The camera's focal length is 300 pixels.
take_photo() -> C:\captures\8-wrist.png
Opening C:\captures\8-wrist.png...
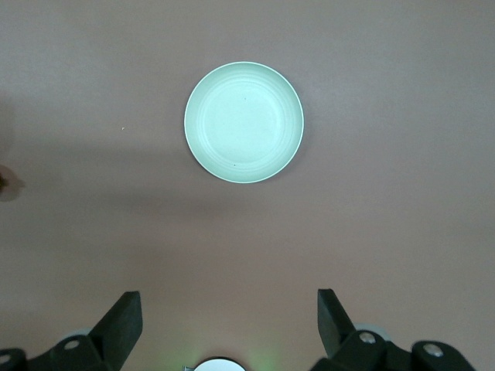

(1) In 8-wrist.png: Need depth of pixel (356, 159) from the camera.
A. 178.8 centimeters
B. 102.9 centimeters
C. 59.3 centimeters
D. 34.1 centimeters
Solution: C
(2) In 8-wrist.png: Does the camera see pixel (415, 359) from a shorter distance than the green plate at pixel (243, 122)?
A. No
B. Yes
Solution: B
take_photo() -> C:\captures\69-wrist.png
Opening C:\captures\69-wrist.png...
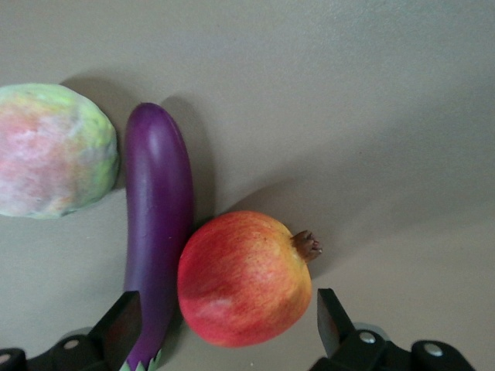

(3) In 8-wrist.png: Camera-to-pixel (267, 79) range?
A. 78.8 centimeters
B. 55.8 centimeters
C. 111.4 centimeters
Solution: B
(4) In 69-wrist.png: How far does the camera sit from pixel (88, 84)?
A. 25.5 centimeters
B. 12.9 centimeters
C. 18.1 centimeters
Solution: C
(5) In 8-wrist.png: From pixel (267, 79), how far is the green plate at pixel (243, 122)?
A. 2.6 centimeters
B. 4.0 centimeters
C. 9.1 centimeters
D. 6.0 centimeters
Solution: C
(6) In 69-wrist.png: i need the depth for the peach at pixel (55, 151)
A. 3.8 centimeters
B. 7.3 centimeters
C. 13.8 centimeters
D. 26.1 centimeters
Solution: C
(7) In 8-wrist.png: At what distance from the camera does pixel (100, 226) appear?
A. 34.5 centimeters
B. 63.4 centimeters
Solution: B
